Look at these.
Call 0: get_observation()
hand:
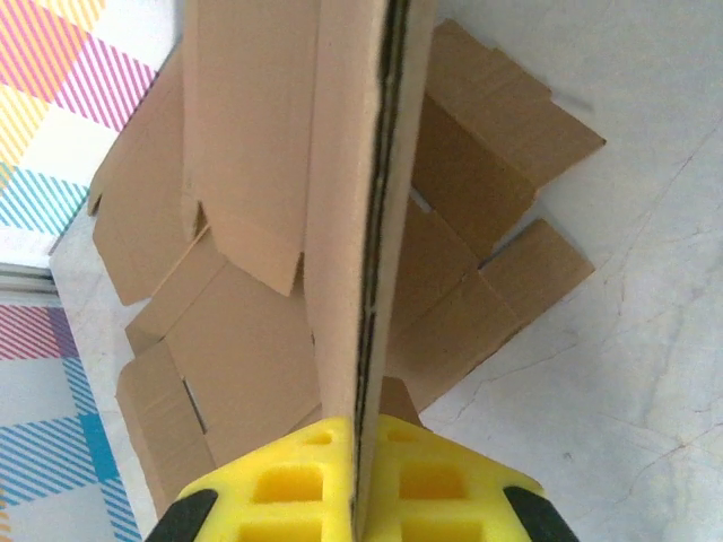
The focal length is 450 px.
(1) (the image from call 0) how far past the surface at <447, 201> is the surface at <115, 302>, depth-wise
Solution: 0.202 m
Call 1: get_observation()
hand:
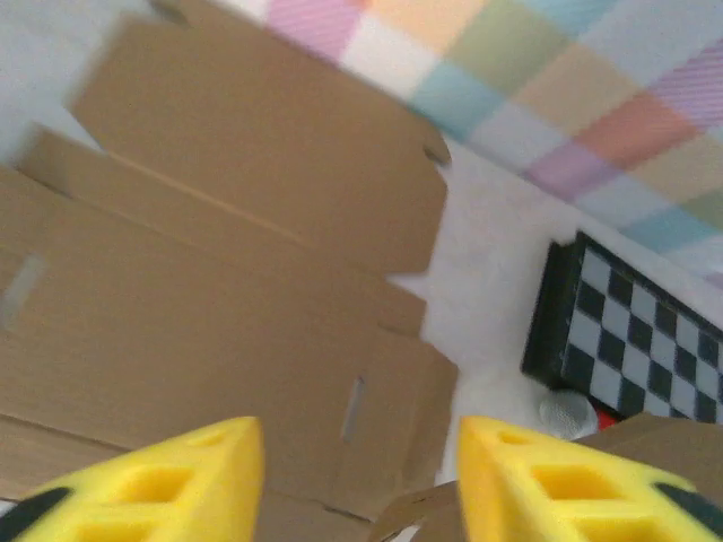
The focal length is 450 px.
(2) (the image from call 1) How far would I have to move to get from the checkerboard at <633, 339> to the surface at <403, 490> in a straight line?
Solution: 0.321 m
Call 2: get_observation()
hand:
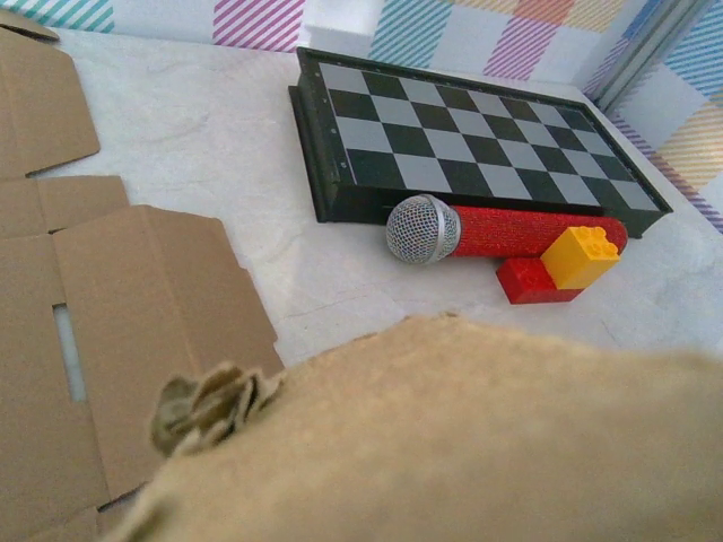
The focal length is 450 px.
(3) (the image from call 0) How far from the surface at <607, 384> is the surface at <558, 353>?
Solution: 0.029 m
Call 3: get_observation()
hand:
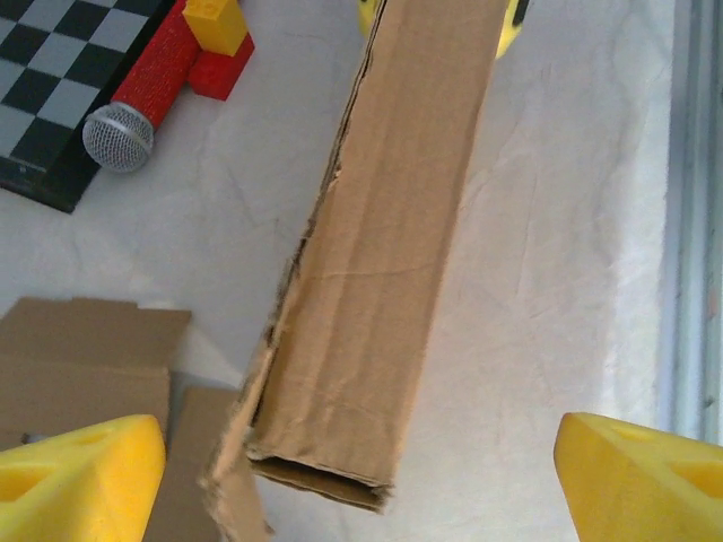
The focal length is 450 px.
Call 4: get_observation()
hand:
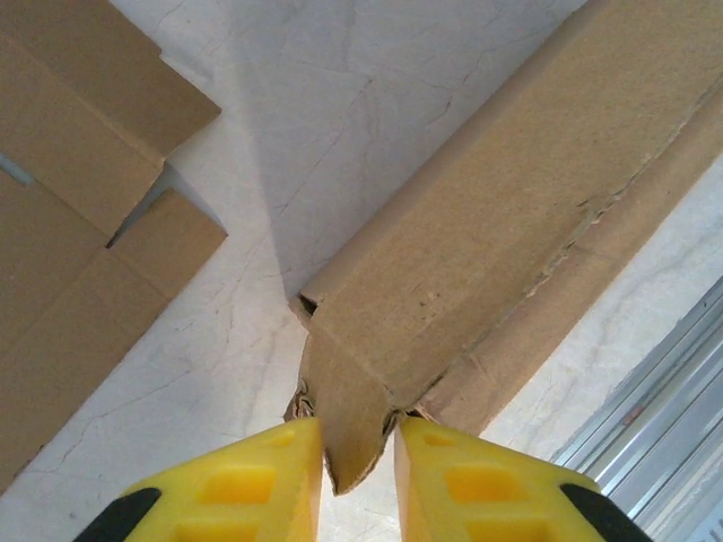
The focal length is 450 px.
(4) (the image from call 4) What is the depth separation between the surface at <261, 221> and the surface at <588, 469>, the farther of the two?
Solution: 0.048 m
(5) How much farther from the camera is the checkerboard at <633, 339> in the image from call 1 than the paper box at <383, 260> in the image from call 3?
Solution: 0.348 m
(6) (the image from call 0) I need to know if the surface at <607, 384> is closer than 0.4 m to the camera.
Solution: yes
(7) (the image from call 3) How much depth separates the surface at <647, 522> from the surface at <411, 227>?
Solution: 0.093 m
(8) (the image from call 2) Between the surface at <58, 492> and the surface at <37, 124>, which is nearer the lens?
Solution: the surface at <58, 492>
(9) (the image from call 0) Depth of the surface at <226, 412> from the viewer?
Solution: 0.384 m
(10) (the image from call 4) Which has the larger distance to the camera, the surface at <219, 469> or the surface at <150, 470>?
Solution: the surface at <150, 470>
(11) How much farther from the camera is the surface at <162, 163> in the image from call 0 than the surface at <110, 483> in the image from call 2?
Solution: 0.277 m
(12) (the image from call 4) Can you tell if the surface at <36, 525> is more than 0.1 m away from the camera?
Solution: yes
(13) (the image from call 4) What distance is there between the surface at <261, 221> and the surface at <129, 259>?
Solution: 0.077 m
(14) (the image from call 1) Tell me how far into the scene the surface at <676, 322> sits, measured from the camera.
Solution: 0.542 m
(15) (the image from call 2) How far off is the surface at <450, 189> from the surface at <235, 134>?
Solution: 0.182 m
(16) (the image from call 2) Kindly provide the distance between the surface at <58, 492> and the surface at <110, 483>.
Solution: 0.020 m
